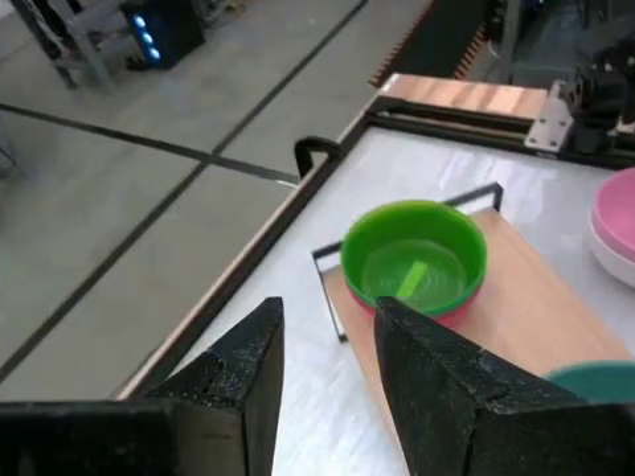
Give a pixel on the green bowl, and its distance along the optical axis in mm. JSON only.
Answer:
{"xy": [412, 258], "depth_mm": 409}

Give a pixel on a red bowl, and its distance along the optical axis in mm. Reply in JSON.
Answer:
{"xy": [455, 315], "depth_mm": 349}

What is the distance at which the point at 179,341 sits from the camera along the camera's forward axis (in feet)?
1.926

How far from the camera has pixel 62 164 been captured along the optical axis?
104.04 inches

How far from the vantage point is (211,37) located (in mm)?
3410

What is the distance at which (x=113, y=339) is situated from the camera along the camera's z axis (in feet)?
5.526

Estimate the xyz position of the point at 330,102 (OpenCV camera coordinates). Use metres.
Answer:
(0.065, -0.768, 2.443)

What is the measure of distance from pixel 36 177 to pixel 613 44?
3.016 metres

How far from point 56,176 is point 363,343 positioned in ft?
9.142

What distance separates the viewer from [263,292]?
0.631m

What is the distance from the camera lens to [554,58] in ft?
6.484

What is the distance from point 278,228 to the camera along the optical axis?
70.1cm

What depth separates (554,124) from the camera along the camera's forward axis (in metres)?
0.712

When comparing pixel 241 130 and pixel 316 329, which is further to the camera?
pixel 241 130

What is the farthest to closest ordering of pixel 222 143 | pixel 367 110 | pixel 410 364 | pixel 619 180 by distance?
pixel 222 143 → pixel 367 110 → pixel 619 180 → pixel 410 364

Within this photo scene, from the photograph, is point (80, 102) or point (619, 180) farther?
point (80, 102)

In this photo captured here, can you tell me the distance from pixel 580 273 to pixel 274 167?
173.5 cm

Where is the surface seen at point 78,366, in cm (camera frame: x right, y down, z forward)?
(-95.2, 51.3, 163.1)

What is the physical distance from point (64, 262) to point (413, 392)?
235.2 centimetres
